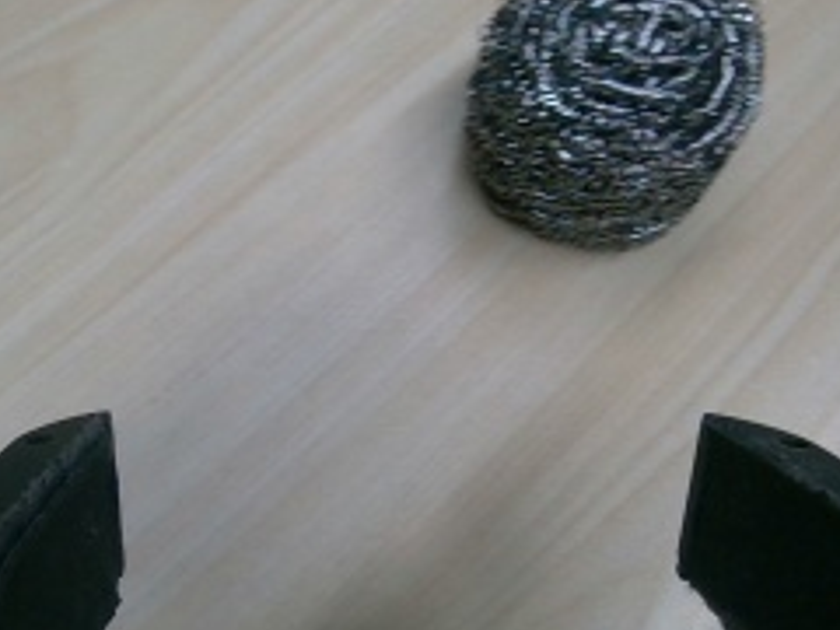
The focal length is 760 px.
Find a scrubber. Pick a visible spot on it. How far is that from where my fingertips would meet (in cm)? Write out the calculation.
Where the fingertips would meet: at (401, 460), depth ≈ 11.4 cm
Scrubber: at (617, 110), depth ≈ 14.2 cm
Forward = object depth - fingertip depth = 14.2 - 11.4 = 2.8 cm
Right of the fingertips ≈ 4.3 cm
Down from the fingertips ≈ -6.4 cm
Straight-line distance = √(forward² + right² + down²) = √(2.8² + 4.3² + (-6.4)²) = 8.2 cm
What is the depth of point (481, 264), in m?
0.174
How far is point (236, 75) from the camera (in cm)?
19.4
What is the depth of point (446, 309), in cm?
17.1
